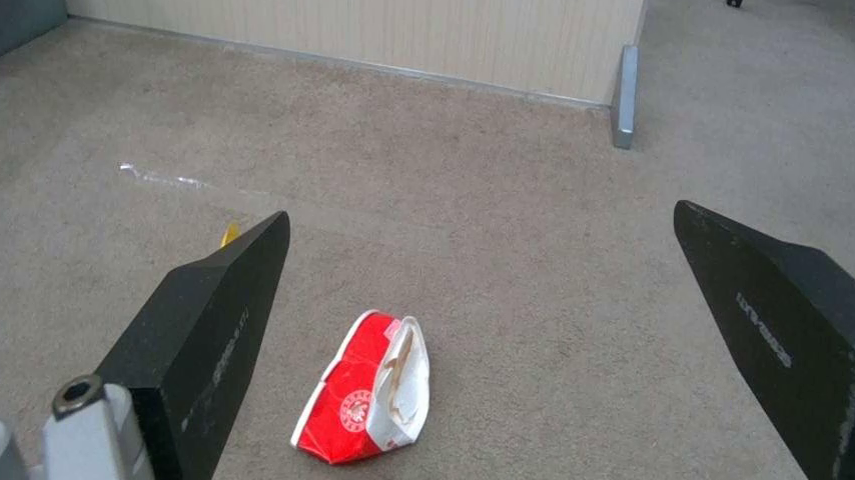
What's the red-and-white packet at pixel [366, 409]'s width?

I'd estimate 11.0 cm.

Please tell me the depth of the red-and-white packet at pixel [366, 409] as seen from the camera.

I'd say 48.3 cm.

